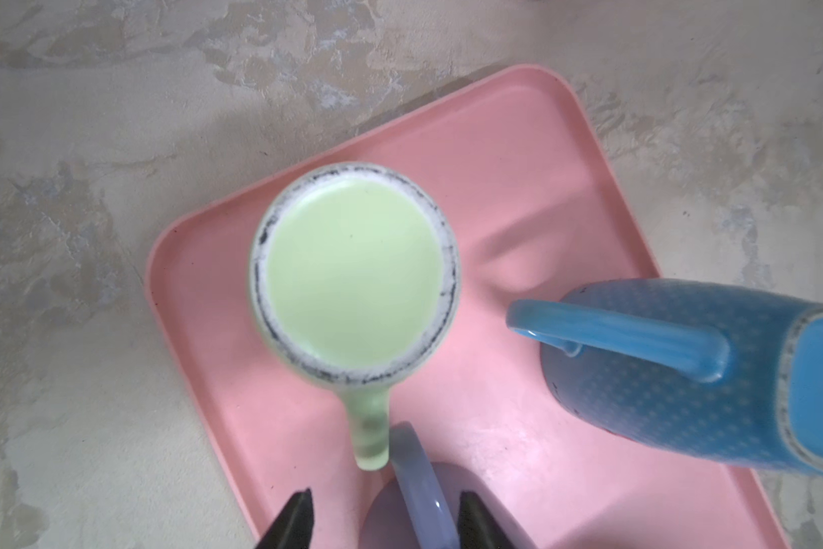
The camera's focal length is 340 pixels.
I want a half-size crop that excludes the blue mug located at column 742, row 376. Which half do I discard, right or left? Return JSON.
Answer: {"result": "right"}
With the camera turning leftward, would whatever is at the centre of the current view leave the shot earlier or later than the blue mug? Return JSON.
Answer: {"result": "later"}
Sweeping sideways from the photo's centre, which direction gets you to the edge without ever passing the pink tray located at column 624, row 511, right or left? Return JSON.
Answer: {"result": "left"}
